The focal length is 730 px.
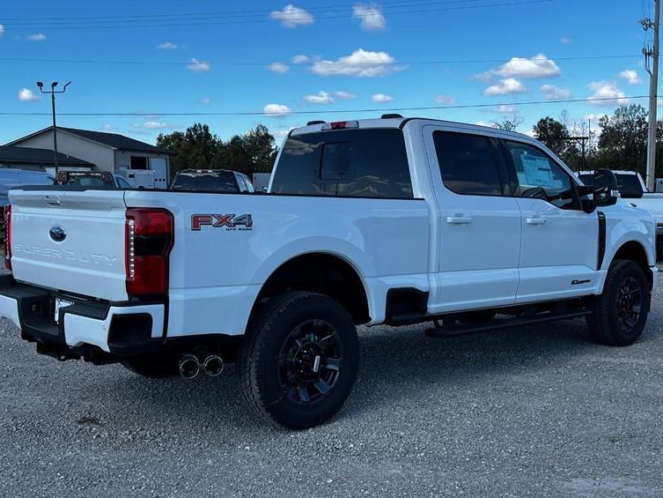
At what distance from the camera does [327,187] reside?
617 cm

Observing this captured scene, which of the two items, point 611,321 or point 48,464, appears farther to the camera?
point 611,321

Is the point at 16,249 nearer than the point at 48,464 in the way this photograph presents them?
No

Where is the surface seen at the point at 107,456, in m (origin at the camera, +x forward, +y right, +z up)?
(4.29, -1.31, -1.21)

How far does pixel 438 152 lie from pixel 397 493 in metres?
2.81

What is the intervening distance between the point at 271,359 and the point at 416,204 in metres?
1.62

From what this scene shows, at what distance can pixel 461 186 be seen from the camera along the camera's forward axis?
573cm

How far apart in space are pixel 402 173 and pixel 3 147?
2671 inches

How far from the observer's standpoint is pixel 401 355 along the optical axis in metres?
6.84

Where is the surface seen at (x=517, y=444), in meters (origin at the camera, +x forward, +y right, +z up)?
(4.46, 1.13, -1.19)

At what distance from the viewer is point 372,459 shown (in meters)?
4.25

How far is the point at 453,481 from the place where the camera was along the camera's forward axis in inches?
154

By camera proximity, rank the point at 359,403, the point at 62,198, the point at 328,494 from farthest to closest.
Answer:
the point at 359,403 > the point at 62,198 > the point at 328,494

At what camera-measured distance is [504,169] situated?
6.18m

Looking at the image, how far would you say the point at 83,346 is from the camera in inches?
168

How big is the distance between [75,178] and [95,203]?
2023 centimetres

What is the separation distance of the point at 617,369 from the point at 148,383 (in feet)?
13.0

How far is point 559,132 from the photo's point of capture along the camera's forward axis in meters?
60.9

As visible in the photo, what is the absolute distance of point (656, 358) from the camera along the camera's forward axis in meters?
6.75

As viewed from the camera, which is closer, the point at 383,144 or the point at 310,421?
the point at 310,421

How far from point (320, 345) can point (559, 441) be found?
5.24ft

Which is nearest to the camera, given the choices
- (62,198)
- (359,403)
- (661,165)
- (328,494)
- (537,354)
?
(328,494)

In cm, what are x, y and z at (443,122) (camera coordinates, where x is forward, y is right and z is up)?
(583, 89, 100)
